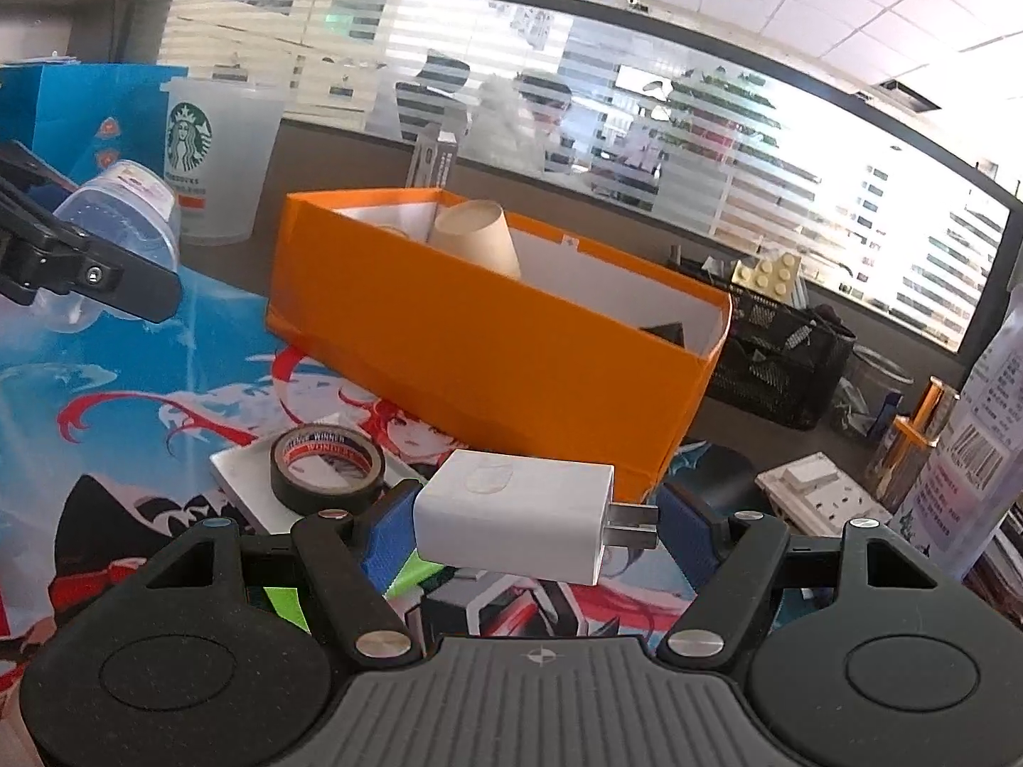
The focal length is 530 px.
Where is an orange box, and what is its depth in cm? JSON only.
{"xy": [547, 364], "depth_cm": 26.2}
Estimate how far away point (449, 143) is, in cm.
50.6
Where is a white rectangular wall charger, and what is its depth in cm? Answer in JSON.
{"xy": [515, 515], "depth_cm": 12.1}
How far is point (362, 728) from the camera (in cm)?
4.1
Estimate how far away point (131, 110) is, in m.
0.42
